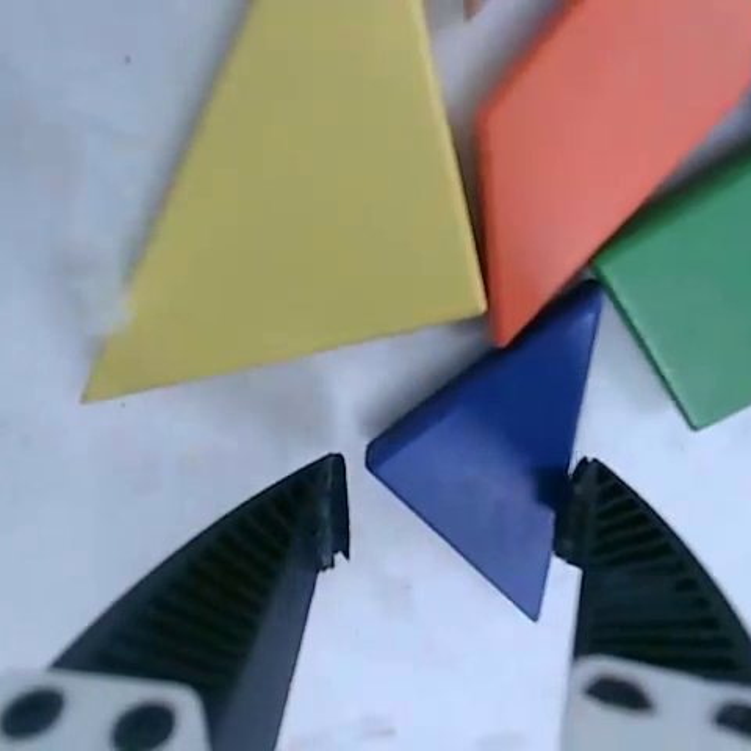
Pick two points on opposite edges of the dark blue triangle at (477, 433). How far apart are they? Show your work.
Physical span ~ 3.3 cm
Opposite edges: (400, 418), (570, 452)
Span in pixels = sqrt((570 - 400)**2 + (452 - 418)**2) = 173 px
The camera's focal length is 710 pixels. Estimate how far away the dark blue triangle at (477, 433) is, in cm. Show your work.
Distance from the camera = focal length * physical span / span in pixels = 710 * 3.3 / 173 = 13.5 cm
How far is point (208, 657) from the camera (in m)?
0.086
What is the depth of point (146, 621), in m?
0.089
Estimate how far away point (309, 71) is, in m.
0.105
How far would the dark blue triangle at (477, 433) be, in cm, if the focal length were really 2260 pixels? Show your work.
Distance from the camera = focal length * physical span / span in pixels = 2260 * 3.3 / 173 = 43.1 cm
